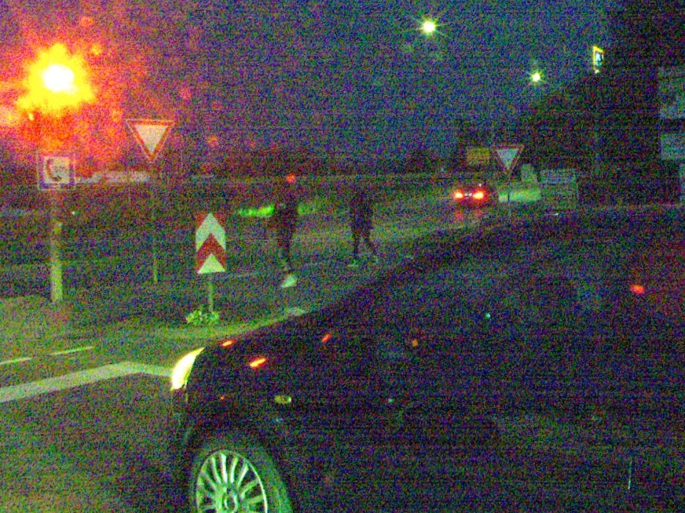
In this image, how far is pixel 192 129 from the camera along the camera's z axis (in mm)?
14244

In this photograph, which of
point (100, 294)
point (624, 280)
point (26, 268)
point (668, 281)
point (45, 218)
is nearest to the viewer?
point (668, 281)

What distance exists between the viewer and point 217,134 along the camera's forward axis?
1415 cm

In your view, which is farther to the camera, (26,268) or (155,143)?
(26,268)

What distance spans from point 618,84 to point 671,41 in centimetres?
458

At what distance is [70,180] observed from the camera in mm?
12727

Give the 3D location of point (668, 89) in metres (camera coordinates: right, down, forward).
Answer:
(10.76, -5.27, 23.96)

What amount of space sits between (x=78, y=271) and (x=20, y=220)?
19.7 m

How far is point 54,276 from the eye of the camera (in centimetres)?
1737

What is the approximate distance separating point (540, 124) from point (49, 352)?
48.9 meters

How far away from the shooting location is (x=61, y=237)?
34086mm

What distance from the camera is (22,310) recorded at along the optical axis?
1199cm

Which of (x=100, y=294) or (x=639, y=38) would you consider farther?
(x=639, y=38)

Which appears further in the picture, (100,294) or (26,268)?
(26,268)

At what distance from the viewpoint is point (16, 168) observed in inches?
483

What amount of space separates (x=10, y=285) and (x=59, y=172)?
434cm

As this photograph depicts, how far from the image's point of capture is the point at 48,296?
12.9 meters

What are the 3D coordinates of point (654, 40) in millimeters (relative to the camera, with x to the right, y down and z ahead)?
(11552, -7679, 26836)

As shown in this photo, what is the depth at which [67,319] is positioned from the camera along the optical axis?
11.0 metres

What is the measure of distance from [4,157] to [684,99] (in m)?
20.1

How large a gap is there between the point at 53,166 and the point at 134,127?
72.3 inches

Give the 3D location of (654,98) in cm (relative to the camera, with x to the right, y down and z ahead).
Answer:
(1146, -556, 2678)

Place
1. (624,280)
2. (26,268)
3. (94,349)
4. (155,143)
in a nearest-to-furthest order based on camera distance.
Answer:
1. (624,280)
2. (94,349)
3. (155,143)
4. (26,268)
